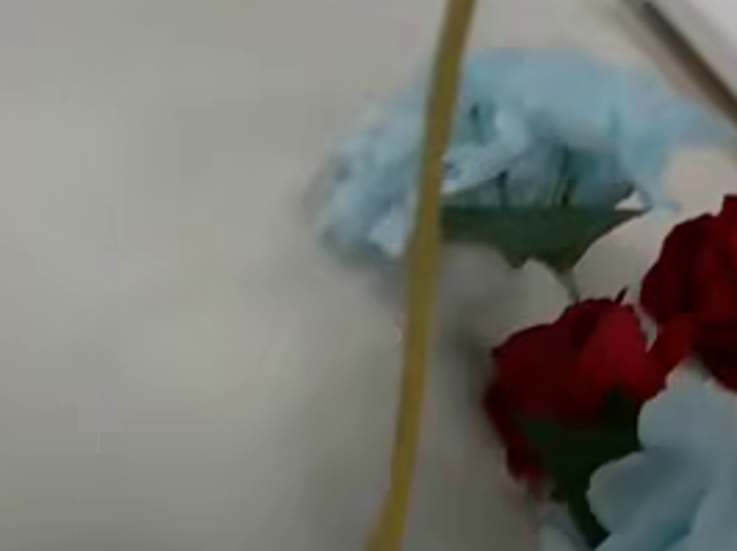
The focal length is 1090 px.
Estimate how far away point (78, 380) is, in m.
0.345
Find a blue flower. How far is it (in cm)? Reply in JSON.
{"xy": [511, 128], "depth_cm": 40.0}
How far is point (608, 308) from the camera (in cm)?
42.0
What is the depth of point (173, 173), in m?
0.416
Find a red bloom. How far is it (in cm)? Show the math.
Location: (580, 361)
Endpoints: (496, 427), (641, 325)
Apparent span = √((641 − 496)² + (427 − 325)²) = 177 px
Real span ≈ 7.1 cm
Distance = focal length × real span / apparent span = 1090 × 7.1 / 177 = 43.7 cm
